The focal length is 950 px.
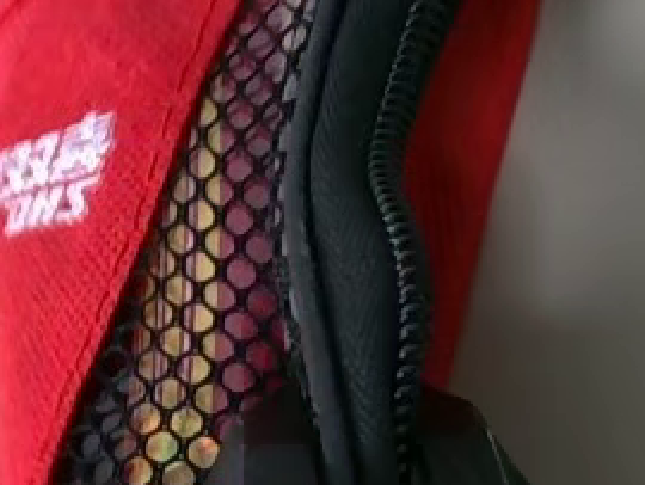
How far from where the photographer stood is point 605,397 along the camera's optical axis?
0.098 meters

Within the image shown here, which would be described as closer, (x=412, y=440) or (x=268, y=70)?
(x=412, y=440)

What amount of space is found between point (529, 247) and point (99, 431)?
54 mm

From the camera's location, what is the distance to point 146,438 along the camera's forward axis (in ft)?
0.345

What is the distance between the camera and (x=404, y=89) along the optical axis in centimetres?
9.7

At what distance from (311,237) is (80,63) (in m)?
0.057

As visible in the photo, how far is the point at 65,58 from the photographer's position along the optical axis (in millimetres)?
133

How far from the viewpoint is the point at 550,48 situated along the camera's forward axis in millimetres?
110

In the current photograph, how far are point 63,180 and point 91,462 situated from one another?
1.52 inches

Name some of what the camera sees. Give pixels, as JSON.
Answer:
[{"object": "mesh pocket", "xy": [180, 397]}]

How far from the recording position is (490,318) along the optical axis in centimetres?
10.8

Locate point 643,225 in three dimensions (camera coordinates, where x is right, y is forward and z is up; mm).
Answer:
(33, 102, 2)

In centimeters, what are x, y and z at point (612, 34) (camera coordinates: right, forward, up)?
(3.1, 10.8, 2.2)

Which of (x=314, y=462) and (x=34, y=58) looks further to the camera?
(x=34, y=58)

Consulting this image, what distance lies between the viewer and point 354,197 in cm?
9.1

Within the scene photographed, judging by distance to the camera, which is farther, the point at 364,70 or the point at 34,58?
the point at 34,58

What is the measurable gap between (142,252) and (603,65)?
0.057 m

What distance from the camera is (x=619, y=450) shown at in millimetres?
95
